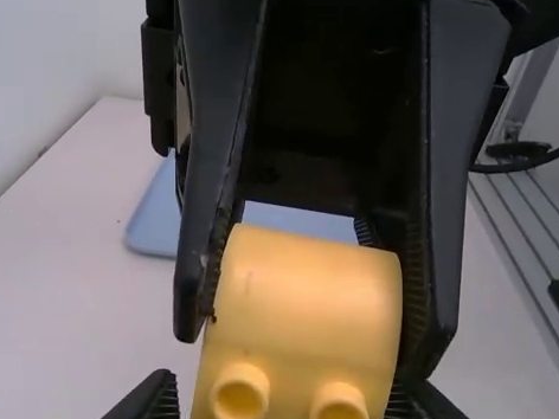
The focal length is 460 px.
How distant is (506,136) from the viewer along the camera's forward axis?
93.1cm

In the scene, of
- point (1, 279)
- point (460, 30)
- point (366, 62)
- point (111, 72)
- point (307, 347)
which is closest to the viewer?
point (307, 347)

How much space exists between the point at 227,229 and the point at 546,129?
40.39 inches

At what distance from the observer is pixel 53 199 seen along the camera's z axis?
607mm

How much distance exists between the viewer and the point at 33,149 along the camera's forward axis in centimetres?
70.0

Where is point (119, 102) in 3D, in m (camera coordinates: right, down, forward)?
(-0.307, -0.205, 0.889)

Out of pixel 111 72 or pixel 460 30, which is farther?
pixel 111 72

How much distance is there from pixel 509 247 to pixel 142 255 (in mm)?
477

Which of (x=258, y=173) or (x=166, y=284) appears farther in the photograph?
(x=166, y=284)

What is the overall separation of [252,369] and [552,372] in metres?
0.510

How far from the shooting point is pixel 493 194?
738 millimetres

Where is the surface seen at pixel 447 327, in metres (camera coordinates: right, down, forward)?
(0.024, 0.017, 0.065)

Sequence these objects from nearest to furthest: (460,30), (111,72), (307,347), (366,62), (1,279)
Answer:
1. (307,347)
2. (460,30)
3. (366,62)
4. (1,279)
5. (111,72)

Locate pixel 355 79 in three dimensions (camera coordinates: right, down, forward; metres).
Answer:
(0.020, -0.034, 0.122)

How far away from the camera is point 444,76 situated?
0.090 meters

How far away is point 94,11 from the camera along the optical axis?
82.8 cm

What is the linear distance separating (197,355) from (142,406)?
1.236 ft

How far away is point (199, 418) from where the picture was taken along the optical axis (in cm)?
7.3

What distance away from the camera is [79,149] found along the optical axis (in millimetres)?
721

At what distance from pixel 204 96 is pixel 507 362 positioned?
0.497 meters

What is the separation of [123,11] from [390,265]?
0.877 meters

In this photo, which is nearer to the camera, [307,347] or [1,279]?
[307,347]

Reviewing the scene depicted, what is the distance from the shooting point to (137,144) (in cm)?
75.9
